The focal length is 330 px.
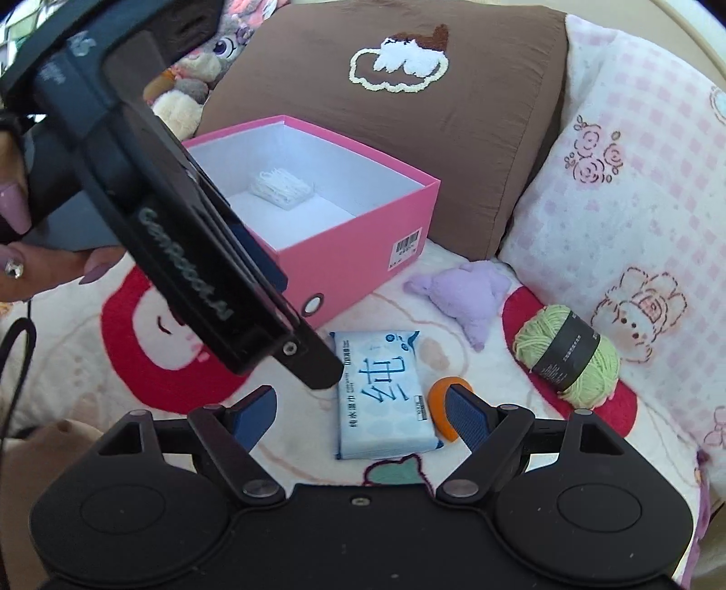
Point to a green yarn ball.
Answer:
(567, 354)

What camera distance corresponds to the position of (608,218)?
0.28 meters

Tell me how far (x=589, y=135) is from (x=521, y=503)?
388mm

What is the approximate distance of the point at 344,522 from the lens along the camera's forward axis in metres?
0.05

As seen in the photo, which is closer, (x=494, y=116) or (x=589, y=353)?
(x=589, y=353)

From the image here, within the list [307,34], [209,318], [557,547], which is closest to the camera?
[557,547]

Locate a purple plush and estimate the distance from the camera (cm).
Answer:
(467, 295), 33.5 cm

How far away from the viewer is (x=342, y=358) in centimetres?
29.1

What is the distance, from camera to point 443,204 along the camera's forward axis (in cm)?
39.5

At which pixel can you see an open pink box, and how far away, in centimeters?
[354,245], 28.2 centimeters

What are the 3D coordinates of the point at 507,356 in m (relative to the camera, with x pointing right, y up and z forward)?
(0.156, -0.043, 0.330)

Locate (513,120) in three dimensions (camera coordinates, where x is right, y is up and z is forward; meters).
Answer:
(0.176, 0.220, 0.309)

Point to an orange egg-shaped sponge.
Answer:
[438,399]

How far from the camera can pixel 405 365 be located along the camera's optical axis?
285 millimetres

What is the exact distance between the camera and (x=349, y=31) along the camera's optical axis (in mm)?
385

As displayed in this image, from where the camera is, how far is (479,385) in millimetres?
303

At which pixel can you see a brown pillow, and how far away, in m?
[408, 136], 0.372 m

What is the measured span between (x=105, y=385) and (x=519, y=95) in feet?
1.71

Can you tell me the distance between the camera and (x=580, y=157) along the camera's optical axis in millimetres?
285

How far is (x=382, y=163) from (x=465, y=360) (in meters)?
0.24

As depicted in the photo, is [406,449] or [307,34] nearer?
[406,449]

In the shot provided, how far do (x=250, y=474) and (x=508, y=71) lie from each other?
42.7 centimetres
